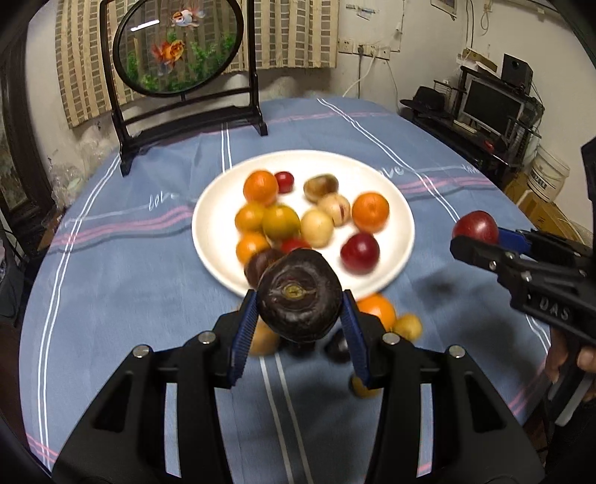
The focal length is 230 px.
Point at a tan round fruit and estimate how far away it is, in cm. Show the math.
Position in the image: (315, 224)
Opposite edges: (300, 220), (331, 236)
Size in the image = sqrt((331 - 300)^2 + (236 - 220)^2) = 35 px
Actual size: about 3.5 cm
Depth = focal length * actual size / size in the image = 230 * 3.5 / 35 = 23.0 cm
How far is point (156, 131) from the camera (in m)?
0.431
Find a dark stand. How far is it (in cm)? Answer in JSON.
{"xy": [232, 115], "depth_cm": 48.8}
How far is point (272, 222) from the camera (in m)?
0.220
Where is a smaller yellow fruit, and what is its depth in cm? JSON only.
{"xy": [408, 326], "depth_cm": 16.8}
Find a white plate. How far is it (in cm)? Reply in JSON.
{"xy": [216, 237], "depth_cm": 25.1}
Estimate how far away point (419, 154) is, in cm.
41.2
